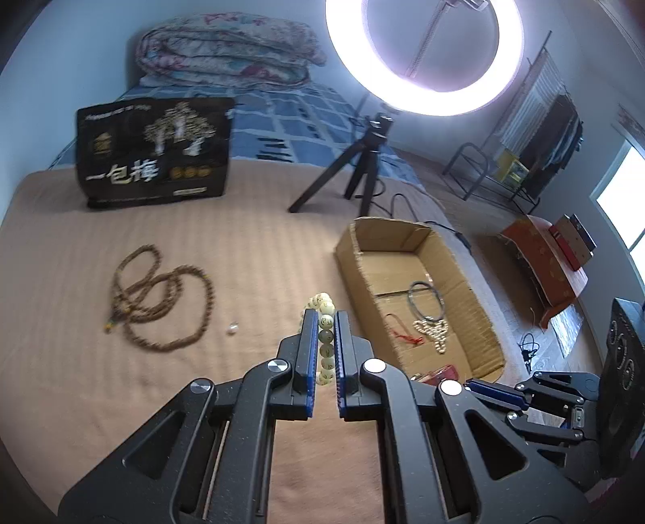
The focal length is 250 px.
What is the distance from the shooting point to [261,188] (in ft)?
1.289

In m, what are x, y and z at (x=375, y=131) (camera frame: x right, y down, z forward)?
(0.067, -0.160, 0.290)

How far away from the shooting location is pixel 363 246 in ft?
1.196

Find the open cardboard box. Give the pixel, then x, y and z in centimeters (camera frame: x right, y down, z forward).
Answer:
[476, 315], at (22.0, 8.7, 30.2)

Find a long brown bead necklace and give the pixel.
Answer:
[157, 298]

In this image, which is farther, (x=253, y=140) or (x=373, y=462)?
(x=253, y=140)

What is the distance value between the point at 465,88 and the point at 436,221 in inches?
13.51

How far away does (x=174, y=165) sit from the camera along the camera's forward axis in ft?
0.900

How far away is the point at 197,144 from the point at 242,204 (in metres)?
0.115

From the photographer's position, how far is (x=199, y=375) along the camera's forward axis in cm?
19.4

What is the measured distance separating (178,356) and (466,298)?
1.225 ft

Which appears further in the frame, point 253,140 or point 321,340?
point 253,140

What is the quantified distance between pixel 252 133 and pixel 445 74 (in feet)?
1.515

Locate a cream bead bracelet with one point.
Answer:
[325,338]

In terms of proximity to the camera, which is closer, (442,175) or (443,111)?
(443,111)

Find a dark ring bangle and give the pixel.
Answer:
(438,302)

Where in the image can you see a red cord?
(407,336)

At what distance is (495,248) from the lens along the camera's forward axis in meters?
1.330

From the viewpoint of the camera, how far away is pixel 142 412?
0.480 ft

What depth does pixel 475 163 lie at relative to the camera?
1577 millimetres

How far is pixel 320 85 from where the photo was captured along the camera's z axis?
1.182m

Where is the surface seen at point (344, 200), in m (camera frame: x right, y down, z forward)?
(0.039, -0.101, 0.454)
